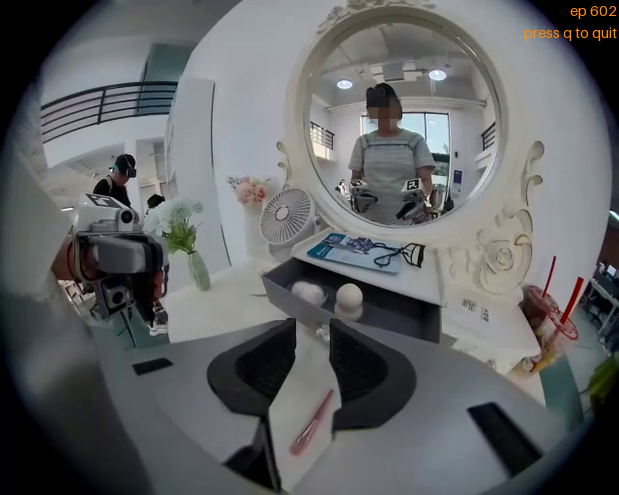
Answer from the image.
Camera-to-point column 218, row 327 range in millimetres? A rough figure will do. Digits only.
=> 276
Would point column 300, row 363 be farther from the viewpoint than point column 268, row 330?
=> yes
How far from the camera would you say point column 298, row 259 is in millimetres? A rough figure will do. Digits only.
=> 271
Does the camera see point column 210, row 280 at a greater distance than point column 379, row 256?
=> yes
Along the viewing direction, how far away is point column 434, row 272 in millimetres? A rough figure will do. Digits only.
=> 176
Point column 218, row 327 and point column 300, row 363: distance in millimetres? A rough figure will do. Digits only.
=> 204
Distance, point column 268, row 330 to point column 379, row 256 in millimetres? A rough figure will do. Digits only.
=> 195
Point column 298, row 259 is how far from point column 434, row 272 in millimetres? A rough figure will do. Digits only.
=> 227
